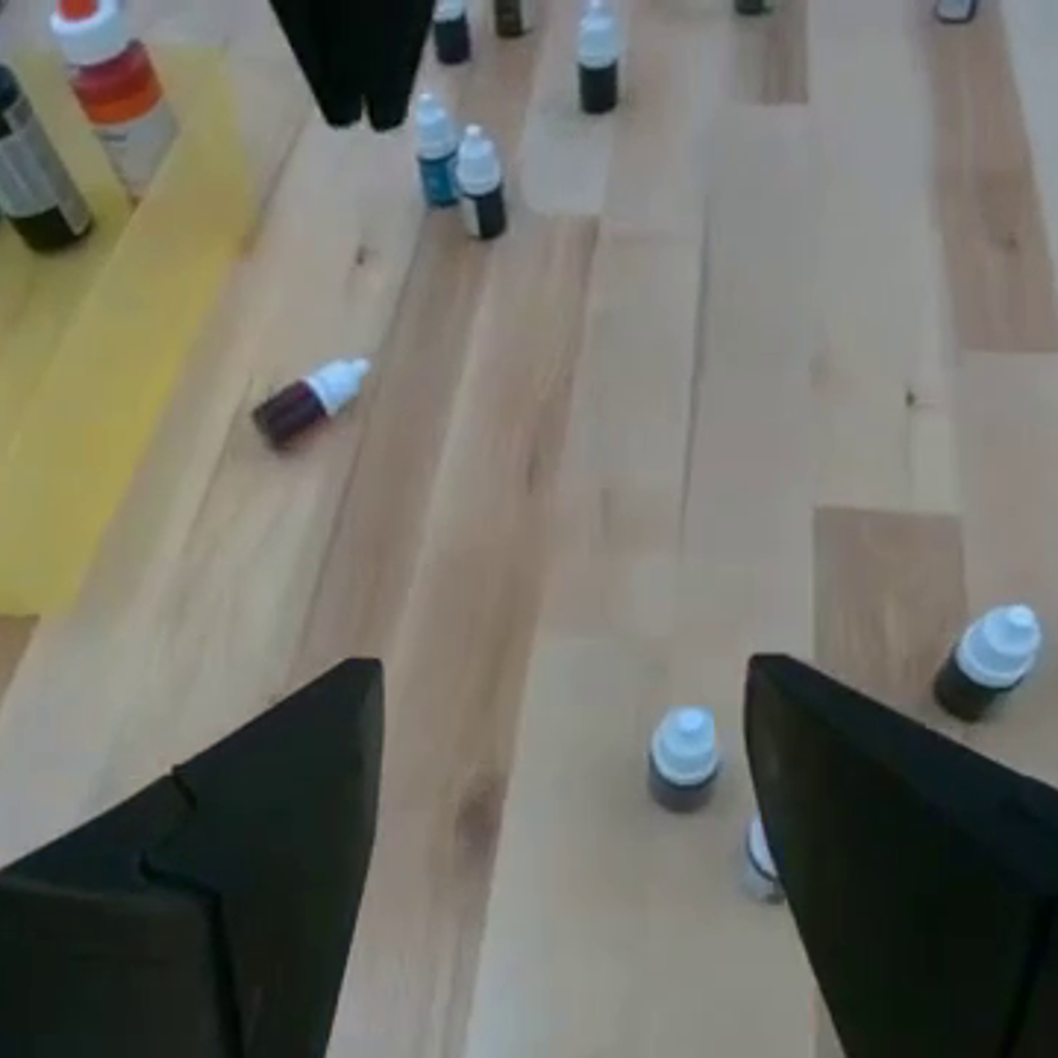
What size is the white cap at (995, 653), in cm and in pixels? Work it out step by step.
Physical span ≈ 2.3 cm
Edges: (972, 677), (1034, 615)
Span in pixels = √((1034 − 972)² + (677 − 615)²) = 88 px
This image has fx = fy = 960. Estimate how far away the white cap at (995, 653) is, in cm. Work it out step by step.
Depth = focal length × physical span / span in pixels = 960 × 2.3 / 88 = 25.1 cm
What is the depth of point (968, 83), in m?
0.43
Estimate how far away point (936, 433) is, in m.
0.33
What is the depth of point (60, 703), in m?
0.32
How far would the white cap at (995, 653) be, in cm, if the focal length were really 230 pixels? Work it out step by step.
Depth = focal length × physical span / span in pixels = 230 × 2.3 / 88 = 6.0 cm
